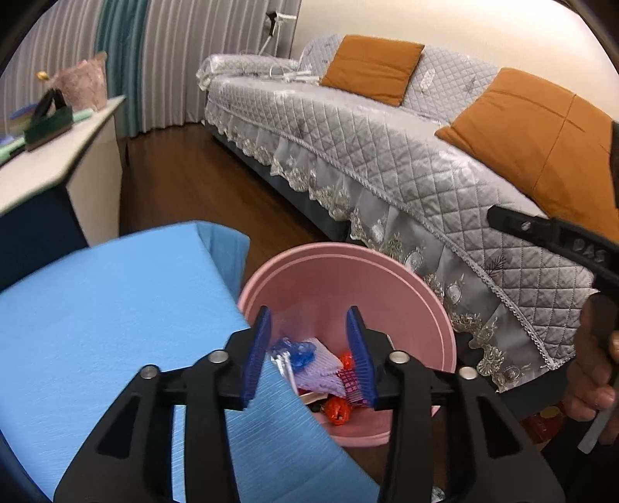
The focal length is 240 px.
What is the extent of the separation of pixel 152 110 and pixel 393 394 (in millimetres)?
2161

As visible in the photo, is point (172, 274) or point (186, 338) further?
point (172, 274)

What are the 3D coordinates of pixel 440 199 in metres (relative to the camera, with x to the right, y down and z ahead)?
(0.230, -0.093, 0.367)

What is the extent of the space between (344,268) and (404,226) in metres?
0.203

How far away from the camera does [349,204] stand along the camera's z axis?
21.93 inches

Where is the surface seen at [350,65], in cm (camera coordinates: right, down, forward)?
(21.0, -97.5, 94.6)

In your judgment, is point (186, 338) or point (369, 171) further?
point (369, 171)

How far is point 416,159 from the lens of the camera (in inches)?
15.23

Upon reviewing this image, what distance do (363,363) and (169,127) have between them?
2193 mm

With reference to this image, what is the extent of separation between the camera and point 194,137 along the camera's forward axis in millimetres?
1367

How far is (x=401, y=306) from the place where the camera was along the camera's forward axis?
1.053 feet

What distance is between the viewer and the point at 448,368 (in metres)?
0.206

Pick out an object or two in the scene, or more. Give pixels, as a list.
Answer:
- blue cloth (101, 309)

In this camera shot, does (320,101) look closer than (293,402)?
No

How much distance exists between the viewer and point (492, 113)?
324mm

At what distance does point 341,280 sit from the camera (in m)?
0.346

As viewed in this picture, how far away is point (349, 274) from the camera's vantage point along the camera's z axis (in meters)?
0.340

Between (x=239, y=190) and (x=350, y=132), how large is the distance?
579mm
